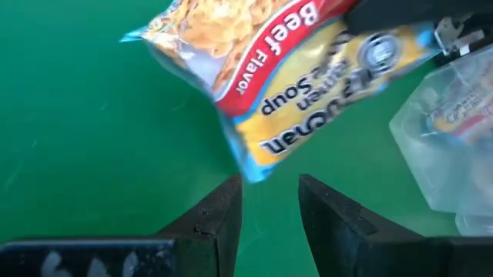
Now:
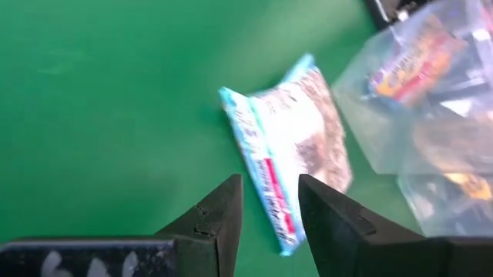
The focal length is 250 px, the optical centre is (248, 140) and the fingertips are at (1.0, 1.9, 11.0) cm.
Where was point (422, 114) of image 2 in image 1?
[486, 152]
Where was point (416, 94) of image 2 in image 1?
[478, 131]
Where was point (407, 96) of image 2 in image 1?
[467, 132]
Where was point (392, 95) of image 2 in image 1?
[451, 131]
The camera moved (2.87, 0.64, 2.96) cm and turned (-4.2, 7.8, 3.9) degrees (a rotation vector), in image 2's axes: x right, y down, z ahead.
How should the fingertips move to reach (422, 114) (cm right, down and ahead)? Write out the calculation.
In image 1: (486, 152)
Lens distortion: small
Without the rotation = (486, 152) rotated by (4.2, -7.8, -3.9) degrees = (428, 120)
Shift in x = 428 - 422 = 6 px, too small to triangulate
Estimated depth ~ 27.8 cm
Right of the camera ~ 19.6 cm
Down from the camera ~ -3.0 cm
From the fingertips = (right, down, depth) - fingertips = (19.6, -3.0, 27.8) - (1.0, 1.9, 11.0) = (18.6, -4.9, 16.8) cm
Between the fingers? no
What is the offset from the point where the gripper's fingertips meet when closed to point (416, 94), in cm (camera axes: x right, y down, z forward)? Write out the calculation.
In image 1: (478, 131)
Lens distortion: small
Without the rotation = (478, 131) rotated by (4.2, -7.8, -3.9) degrees = (422, 101)
Shift in y = 101 - 94 = 7 px, too small to triangulate
Estimated depth ~ 27.5 cm
Right of the camera ~ 18.7 cm
Down from the camera ~ -5.2 cm
From the fingertips = (right, down, depth) - fingertips = (18.7, -5.2, 27.5) - (1.0, 1.9, 11.0) = (17.7, -7.1, 16.5) cm
Between the fingers? no
